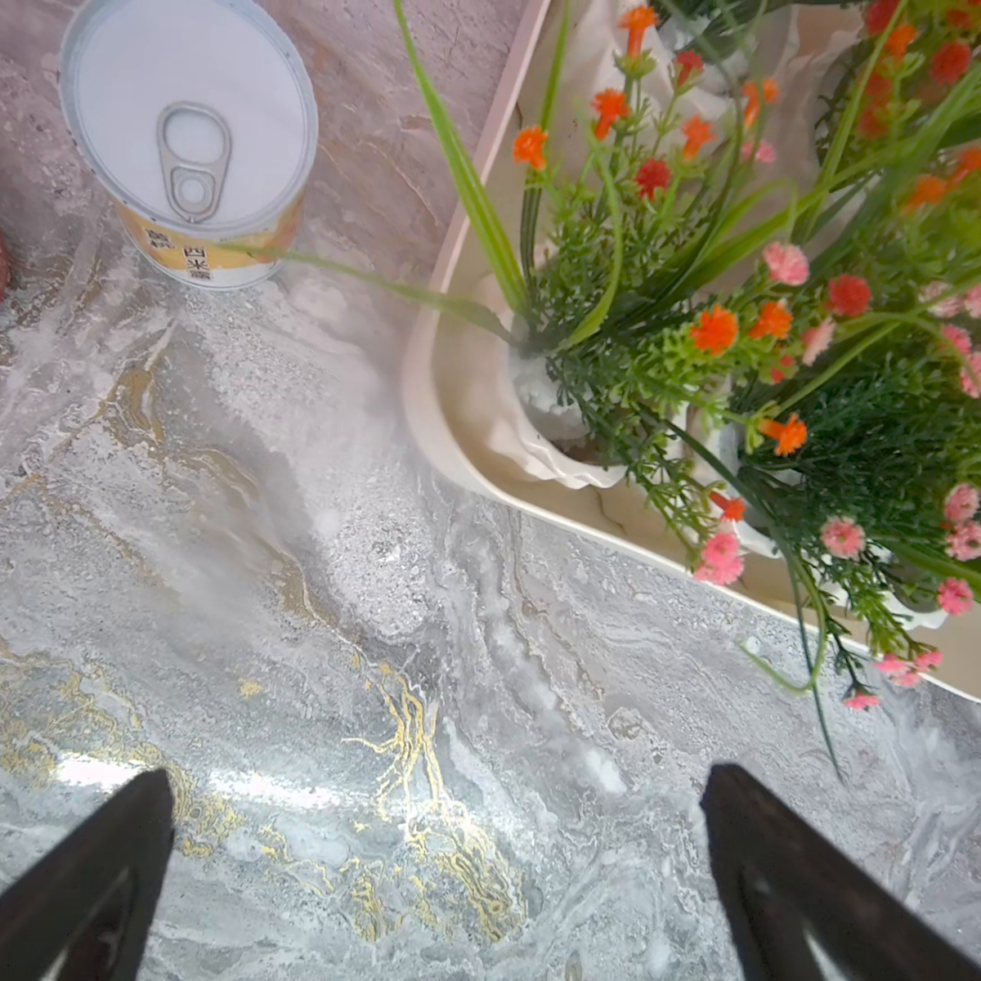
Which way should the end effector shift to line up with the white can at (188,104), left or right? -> Left.
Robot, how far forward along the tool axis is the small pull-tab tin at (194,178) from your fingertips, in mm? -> 134 mm.
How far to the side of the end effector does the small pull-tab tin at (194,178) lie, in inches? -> Left by 3.1 in.
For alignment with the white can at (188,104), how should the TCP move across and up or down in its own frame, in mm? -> Left by 79 mm, up by 109 mm.
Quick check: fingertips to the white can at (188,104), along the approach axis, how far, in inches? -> 5.6 in.
